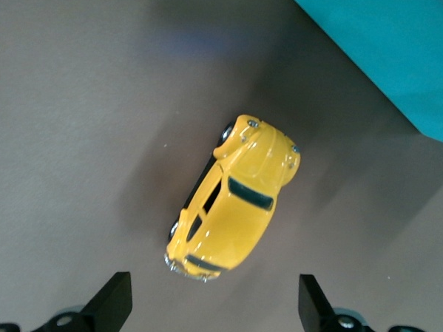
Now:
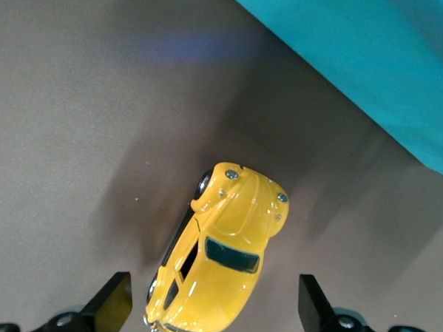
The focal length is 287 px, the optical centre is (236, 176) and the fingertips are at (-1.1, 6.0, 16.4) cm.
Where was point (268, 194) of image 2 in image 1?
[283, 144]
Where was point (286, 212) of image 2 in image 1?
[298, 163]
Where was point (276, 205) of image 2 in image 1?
[289, 156]
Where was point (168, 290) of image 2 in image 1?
[191, 226]
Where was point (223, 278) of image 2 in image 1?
[242, 213]
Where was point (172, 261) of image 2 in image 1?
[194, 202]
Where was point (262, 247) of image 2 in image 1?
[276, 191]
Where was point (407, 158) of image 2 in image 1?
[409, 129]
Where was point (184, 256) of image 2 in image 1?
[207, 194]
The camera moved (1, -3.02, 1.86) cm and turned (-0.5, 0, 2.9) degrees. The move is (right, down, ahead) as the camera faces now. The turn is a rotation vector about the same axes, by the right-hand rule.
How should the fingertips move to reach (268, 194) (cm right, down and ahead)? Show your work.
In image 1: (283, 144)
Lens distortion: small
Without the rotation = (283, 144) rotated by (0.5, 0, -2.9) degrees = (281, 139)
Shift in y = 139 - 194 = -55 px
Pixels from centre = 139 - 176 = -37 px
Depth = (focal length · move down - pixels from centre · move ahead) / shift = (287 · (-3.02) - (-37) · 1.86) / (-55) = (-866.74 - (-68.82)) / (-55) = -797.92 / (-55) = 14.5 cm
Right of the camera = (x - centre x) · depth / focal length = (268 - 236) · 14.5 / 287 = 1.6 cm
Down from the camera = (y - centre y) · depth / focal length = (194 - 176) · 14.5 / 287 = 0.9 cm
Offset = (right, down, depth) - fingertips = (1.6, 0.9, 14.5) - (-1.1, 6.0, 16.4) = (2.7, -5.1, -1.9) cm
Would closing now pinch that exact spot? no
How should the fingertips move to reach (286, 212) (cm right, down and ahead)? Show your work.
In image 1: (298, 163)
Lens distortion: small
Without the rotation = (298, 163) rotated by (0.5, 0, -2.9) degrees = (297, 157)
Shift in y = 157 - 212 = -55 px
Pixels from centre = 157 - 176 = -19 px
Depth = (focal length · move down - pixels from centre · move ahead) / shift = (287 · (-3.02) - (-19) · 1.86) / (-55) = (-866.74 - (-35.34)) / (-55) = -831.4 / (-55) = 15.1 cm
Right of the camera = (x - centre x) · depth / focal length = (286 - 236) · 15.1 / 287 = 2.6 cm
Down from the camera = (y - centre y) · depth / focal length = (212 - 176) · 15.1 / 287 = 1.9 cm
Offset = (right, down, depth) - fingertips = (2.6, 1.9, 15.1) - (-1.1, 6.0, 16.4) = (3.7, -4.1, -1.3) cm
Would closing now pinch that exact spot? no
